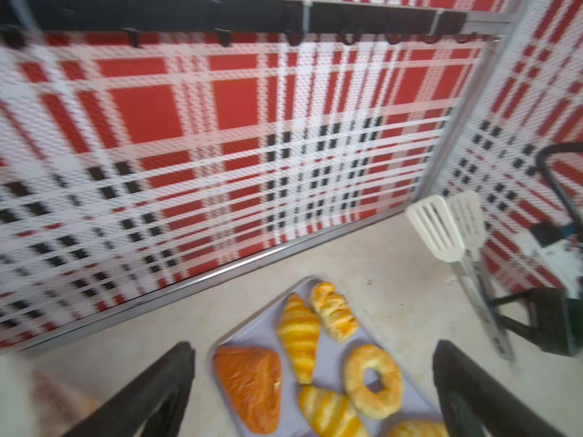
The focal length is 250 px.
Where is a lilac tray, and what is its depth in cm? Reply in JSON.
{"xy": [255, 333], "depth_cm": 47.1}
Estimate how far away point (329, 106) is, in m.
0.455
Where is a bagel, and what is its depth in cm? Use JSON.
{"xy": [379, 404], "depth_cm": 39.6}
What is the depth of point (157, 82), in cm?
30.1
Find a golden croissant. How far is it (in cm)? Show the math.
Location: (299, 325)
Endpoints: (279, 336), (318, 341)
Apparent size = sqrt((318 - 279)^2 + (341 - 336)^2) = 39 px
Physical size ≈ 7.0 cm
Depth = focal length * physical size / apparent size = 250 * 7.0 / 39 = 44.9 cm
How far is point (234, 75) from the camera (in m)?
0.340
